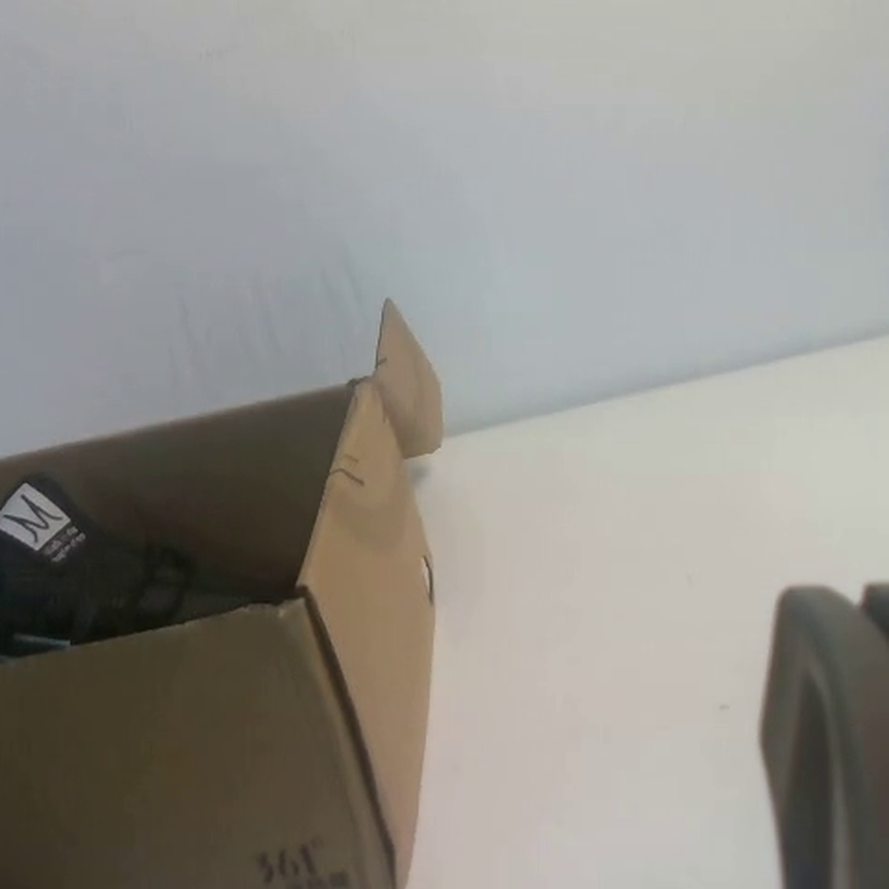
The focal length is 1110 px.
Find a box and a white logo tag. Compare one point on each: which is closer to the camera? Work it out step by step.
Box: at (241, 749), depth ≈ 37.2 cm
White logo tag: at (32, 519), depth ≈ 51.1 cm
Compare the depths: 37.2 < 51.1
Closer: box
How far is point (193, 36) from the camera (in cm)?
66.0
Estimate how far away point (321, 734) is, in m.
0.371
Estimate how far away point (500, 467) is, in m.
0.727
